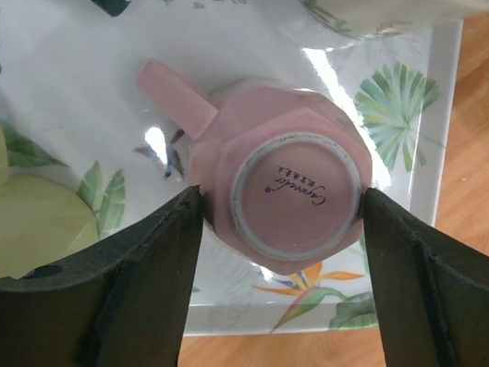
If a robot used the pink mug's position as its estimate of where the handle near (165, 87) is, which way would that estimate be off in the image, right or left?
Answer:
right
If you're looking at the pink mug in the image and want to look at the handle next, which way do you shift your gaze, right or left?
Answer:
left
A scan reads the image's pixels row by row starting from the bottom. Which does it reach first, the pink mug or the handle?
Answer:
the pink mug
